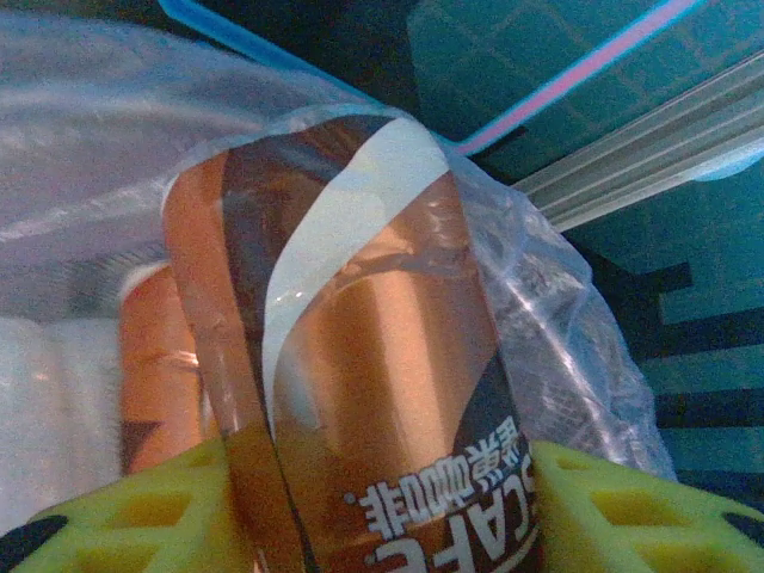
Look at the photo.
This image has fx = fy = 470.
- From the camera's point of view, does the brown coffee bottle at (x=370, y=418) need to move closer or farther to get to the orange bottle at (x=149, y=358)?
= farther
- If the goal is to widen the gap to the brown coffee bottle at (x=370, y=418), should the gripper travel up or down in the image?
= down
- versus the brown coffee bottle at (x=370, y=418), is the lavender bag at (x=561, y=322) farther or closer in camera depth?
= farther
- Which direction, right or left, would a robot push the orange bottle at (x=149, y=358) to get it to the lavender bag at (x=561, y=322)?
= right
- Look at the lavender bag at (x=561, y=322): is the brown coffee bottle at (x=370, y=418) to its left or its right in the photo?
= left
